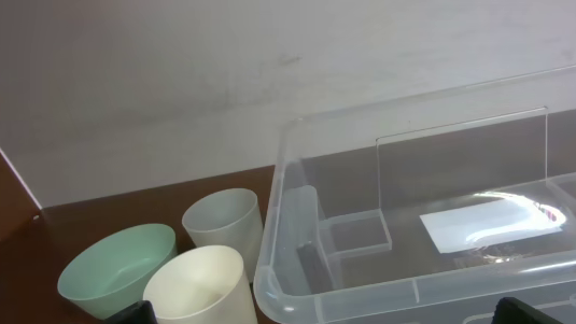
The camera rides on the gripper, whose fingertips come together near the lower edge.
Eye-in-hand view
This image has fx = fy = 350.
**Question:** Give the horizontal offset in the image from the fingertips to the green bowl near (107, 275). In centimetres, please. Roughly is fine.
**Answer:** Seen from the wrist camera, the green bowl near (107, 275) is offset from the fingertips by 26 centimetres to the left.

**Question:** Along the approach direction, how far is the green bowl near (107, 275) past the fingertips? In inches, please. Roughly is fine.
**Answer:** To be level with the green bowl near (107, 275), the gripper must still advance 10 inches.

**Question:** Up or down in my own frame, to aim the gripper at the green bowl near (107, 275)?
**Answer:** To aim directly at the green bowl near (107, 275), the end effector must shift, in its own frame, down.

